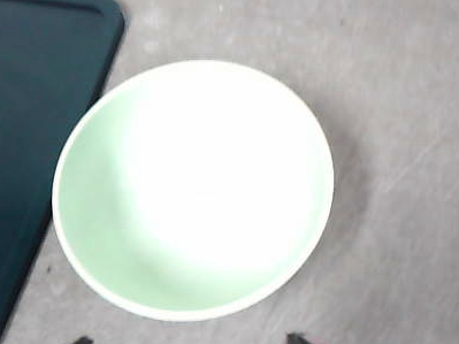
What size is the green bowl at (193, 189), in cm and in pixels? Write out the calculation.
Real span: about 13.6 cm
Edge pixels: (53, 190), (331, 190)
Span in pixels = 331 - 53 = 278 px
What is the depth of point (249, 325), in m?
0.278
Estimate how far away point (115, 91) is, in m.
0.278
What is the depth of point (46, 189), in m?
0.319
